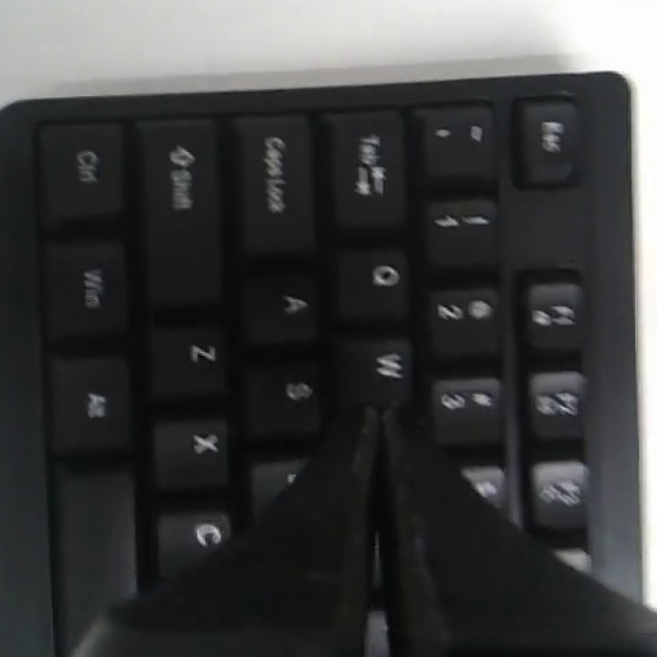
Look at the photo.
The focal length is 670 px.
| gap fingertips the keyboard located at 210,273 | 2.2 inches. |
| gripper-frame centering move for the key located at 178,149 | Left 1.6 inches, up 2.1 inches. |
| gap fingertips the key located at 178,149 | 3.1 inches. |
